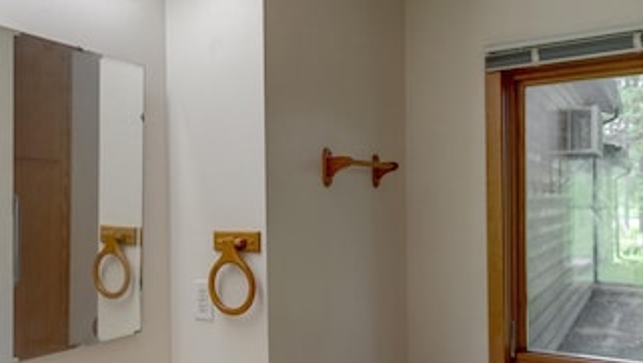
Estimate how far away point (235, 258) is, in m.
1.717
